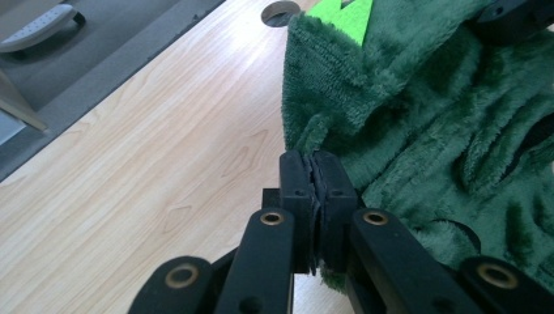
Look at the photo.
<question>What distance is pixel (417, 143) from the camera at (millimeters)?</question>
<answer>Around 127 mm.</answer>
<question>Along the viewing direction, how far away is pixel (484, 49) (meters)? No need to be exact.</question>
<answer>Around 0.14 m.</answer>
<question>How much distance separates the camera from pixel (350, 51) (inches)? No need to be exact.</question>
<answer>Around 4 in.</answer>
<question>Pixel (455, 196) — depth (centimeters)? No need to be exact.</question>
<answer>Around 15 cm.</answer>
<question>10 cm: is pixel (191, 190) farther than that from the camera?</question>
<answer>Yes.</answer>
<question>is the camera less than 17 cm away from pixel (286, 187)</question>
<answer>Yes.</answer>
